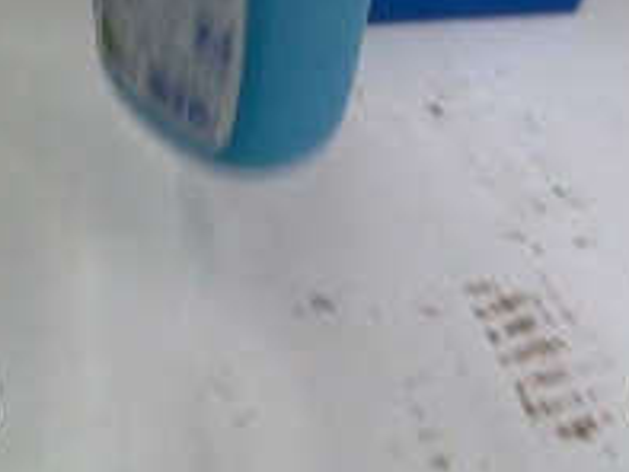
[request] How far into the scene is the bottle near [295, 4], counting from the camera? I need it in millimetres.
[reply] 148
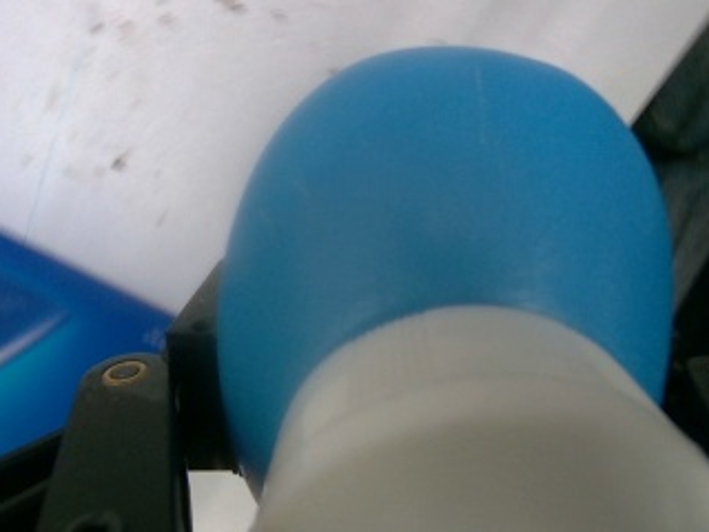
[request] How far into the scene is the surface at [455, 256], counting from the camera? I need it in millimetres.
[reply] 77
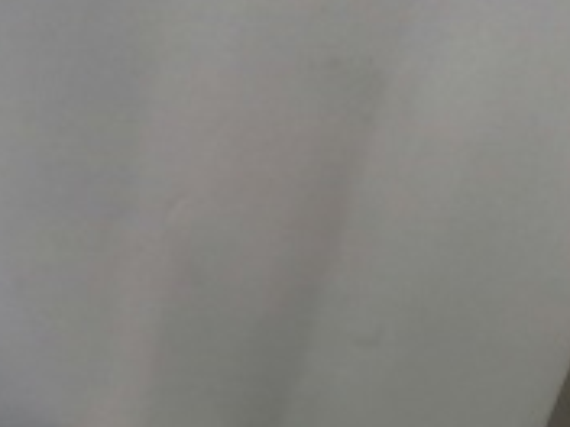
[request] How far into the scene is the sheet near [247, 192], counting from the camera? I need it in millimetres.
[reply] 196
